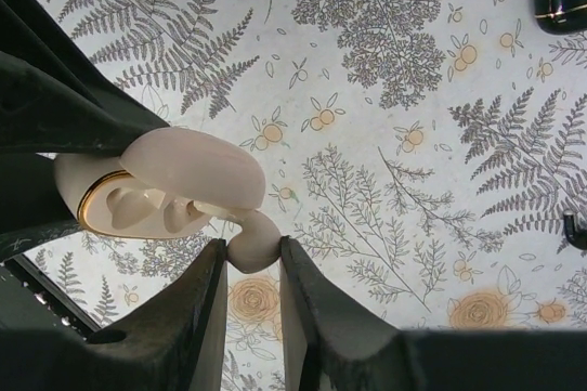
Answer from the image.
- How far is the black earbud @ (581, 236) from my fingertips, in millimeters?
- 289 mm
